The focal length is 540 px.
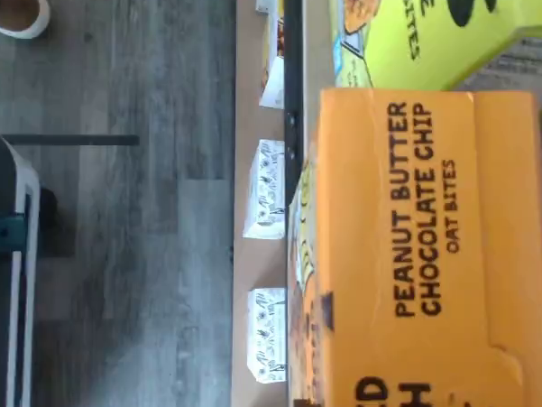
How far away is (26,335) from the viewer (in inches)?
26.41

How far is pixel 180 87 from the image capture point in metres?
1.030

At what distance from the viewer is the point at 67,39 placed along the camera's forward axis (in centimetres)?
102.6

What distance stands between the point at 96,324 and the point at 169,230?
199 mm

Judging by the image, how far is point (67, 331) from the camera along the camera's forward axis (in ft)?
3.024

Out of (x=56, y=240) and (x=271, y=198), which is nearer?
(x=271, y=198)

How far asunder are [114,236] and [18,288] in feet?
1.060

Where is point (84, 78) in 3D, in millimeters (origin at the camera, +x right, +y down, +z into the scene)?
(-341, -229, 1013)

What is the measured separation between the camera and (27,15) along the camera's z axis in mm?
967

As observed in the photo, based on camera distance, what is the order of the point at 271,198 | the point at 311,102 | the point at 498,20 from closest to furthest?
the point at 498,20
the point at 311,102
the point at 271,198

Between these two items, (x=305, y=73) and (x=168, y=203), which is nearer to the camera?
(x=305, y=73)

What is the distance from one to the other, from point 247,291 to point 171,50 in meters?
0.481

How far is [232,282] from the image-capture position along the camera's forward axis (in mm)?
903

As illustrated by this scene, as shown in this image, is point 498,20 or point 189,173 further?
point 189,173

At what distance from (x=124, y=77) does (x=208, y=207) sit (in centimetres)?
28.8

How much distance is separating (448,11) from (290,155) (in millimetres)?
147

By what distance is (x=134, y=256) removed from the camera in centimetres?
95.8

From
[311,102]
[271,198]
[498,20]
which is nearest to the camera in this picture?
[498,20]

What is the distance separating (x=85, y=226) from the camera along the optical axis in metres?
0.959

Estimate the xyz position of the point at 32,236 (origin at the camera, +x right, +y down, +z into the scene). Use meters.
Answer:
(-0.297, 0.042, 0.689)

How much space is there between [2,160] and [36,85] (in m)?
0.411

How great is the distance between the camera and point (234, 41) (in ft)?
3.485

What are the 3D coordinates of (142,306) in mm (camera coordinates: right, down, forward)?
(-221, 177, 942)
